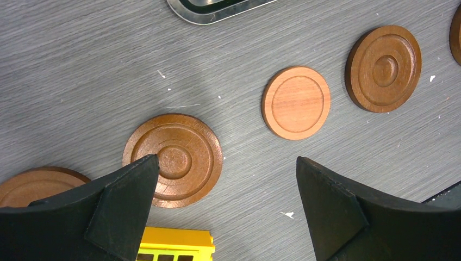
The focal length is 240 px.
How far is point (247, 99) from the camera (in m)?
0.276
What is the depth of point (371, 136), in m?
0.328
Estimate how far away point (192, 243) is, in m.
0.270
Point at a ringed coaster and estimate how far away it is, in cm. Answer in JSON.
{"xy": [385, 60], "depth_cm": 29.9}
